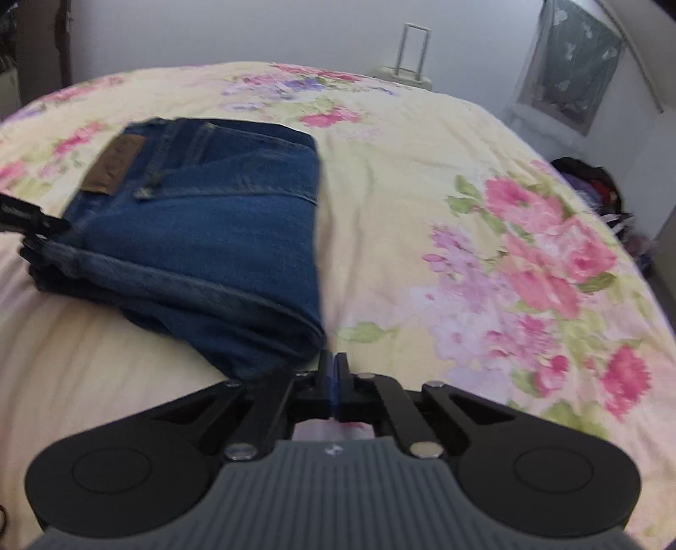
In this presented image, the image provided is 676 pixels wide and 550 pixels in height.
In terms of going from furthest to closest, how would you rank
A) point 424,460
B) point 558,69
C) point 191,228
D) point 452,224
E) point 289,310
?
1. point 558,69
2. point 452,224
3. point 191,228
4. point 289,310
5. point 424,460

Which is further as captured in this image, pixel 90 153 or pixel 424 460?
pixel 90 153

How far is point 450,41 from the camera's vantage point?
4.920ft

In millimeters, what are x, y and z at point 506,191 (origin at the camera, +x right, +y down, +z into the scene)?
(248, -134, 391)

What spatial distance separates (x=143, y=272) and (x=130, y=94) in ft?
2.29

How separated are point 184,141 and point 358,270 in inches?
9.09

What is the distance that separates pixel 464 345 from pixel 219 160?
27.9 centimetres

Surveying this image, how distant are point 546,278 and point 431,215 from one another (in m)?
0.14

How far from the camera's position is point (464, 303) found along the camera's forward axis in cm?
22.3

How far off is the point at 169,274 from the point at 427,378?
15.9 cm

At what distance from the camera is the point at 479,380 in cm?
17.9

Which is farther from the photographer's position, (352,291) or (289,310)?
(352,291)

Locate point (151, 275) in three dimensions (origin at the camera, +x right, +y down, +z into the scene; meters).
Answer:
(-0.103, -0.005, 0.157)

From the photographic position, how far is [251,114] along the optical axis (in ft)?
1.50

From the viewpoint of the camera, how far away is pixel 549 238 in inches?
13.38

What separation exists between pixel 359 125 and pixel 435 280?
0.33 m

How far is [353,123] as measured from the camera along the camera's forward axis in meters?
0.45

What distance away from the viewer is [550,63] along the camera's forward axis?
4.903 ft

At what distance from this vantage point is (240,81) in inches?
24.72

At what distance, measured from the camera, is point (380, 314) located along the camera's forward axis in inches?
8.03

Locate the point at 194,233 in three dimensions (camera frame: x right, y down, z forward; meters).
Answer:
(-0.084, -0.031, 0.178)

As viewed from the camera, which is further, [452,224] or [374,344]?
[452,224]

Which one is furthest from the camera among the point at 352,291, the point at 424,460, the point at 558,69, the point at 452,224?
the point at 558,69
